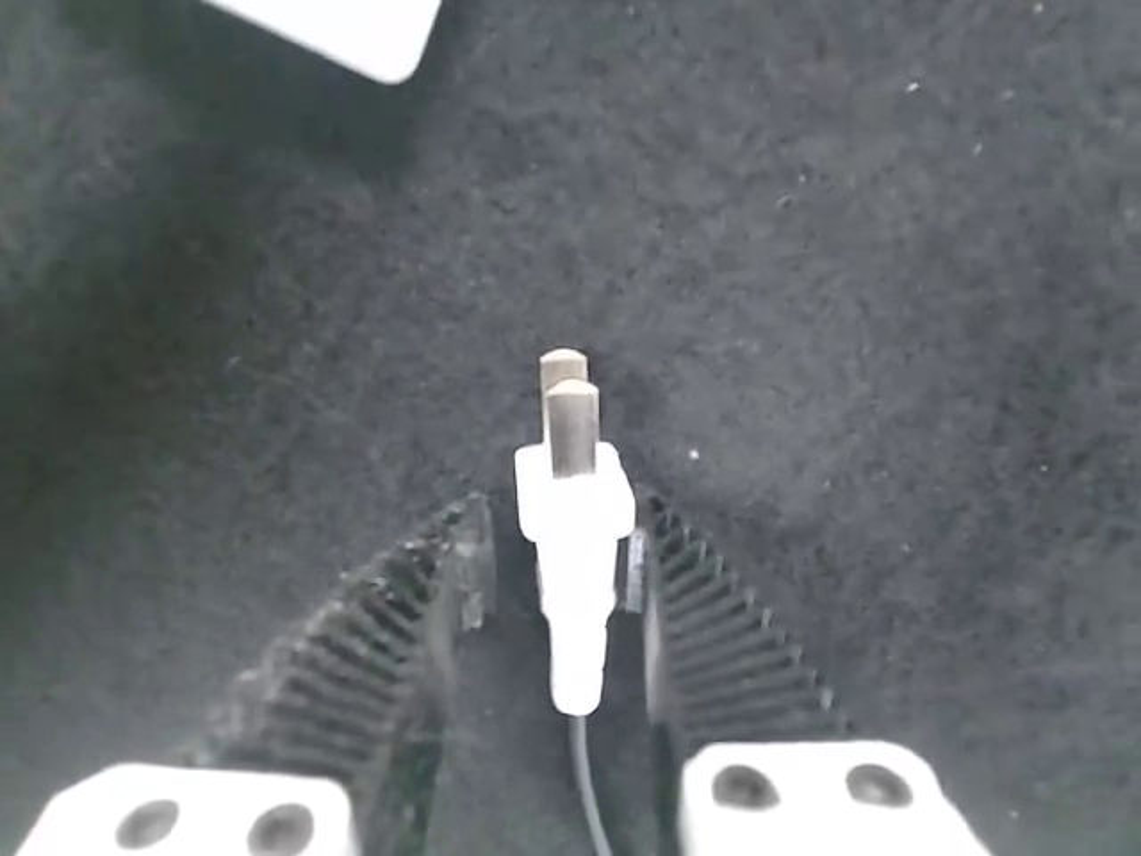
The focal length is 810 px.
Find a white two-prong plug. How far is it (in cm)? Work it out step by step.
Position in the image: (574, 534)
Endpoints: (533, 543), (635, 524)
Size in pixels = sqrt((635 - 533)^2 + (543 - 524)^2) = 104 px
Real size: about 1.4 cm
Distance = focal length * real size / size in pixels = 810 * 1.4 / 104 = 10.9 cm
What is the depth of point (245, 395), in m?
0.12
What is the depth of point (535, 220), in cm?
11.3
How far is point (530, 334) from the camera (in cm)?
11.7
